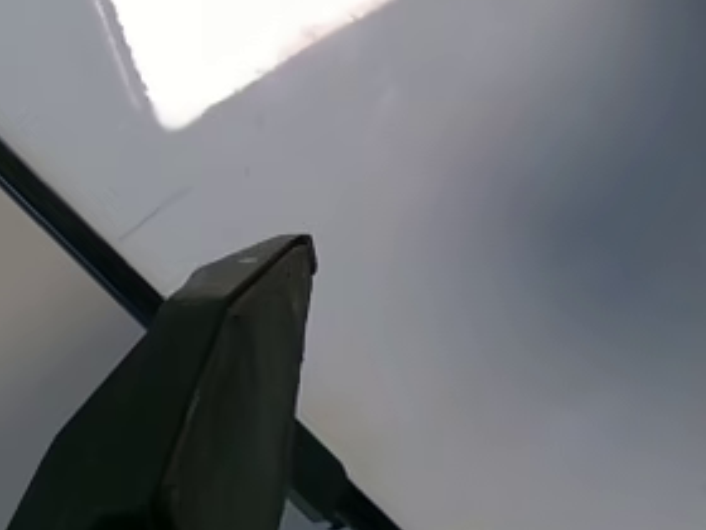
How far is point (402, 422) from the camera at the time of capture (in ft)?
0.611

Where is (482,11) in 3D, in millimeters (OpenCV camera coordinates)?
(29, -56, 216)

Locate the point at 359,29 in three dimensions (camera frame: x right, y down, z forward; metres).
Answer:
(0.002, -0.048, 0.206)

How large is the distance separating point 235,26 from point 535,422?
9.7 cm

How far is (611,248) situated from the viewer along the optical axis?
209 millimetres

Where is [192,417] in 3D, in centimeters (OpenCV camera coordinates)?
(-1.3, 1.3, 8.9)

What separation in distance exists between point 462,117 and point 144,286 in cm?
7.2

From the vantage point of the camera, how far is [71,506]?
81 mm

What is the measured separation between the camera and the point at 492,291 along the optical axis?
0.651ft

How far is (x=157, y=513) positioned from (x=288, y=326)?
40 mm

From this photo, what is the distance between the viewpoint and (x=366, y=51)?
0.205 meters

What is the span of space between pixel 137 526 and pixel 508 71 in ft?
0.507

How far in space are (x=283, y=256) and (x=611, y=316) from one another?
10.5 centimetres

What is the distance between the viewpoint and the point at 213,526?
0.090 meters

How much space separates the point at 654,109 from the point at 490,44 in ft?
0.139

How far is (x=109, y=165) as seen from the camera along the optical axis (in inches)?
7.23

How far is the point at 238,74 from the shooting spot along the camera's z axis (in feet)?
0.642

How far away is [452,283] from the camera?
0.196 meters
